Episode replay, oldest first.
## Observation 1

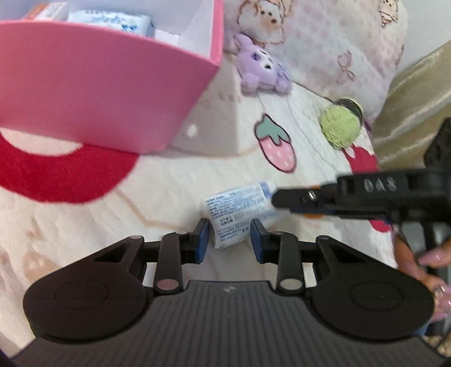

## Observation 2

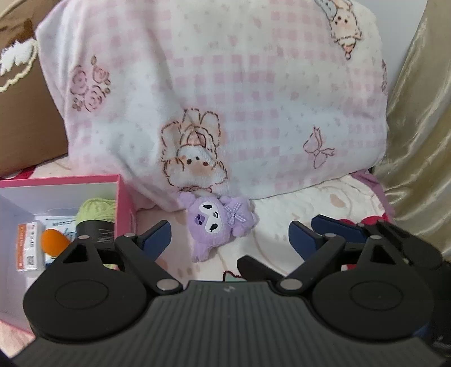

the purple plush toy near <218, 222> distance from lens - 29.0 cm
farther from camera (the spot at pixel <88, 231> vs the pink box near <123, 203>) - the pink box near <123, 203>
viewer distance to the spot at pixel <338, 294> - 5.1 cm
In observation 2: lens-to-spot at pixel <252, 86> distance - 28.4 cm
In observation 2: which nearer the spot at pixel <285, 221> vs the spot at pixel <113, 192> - the spot at pixel <113, 192>
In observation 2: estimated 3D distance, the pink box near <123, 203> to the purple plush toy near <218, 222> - 13.1 cm
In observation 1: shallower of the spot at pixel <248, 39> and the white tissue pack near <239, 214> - the white tissue pack near <239, 214>
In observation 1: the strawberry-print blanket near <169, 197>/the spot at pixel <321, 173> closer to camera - the strawberry-print blanket near <169, 197>
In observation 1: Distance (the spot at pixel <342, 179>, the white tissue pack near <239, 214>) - 8.0 cm
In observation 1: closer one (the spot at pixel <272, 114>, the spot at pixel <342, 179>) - the spot at pixel <342, 179>
